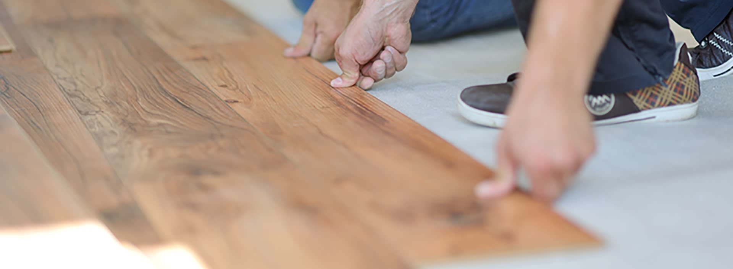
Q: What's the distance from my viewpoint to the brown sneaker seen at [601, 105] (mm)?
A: 1270 mm
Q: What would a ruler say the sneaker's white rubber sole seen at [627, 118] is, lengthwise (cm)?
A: 28.8 cm
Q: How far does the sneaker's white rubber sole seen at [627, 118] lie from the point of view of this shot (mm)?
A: 1289 mm
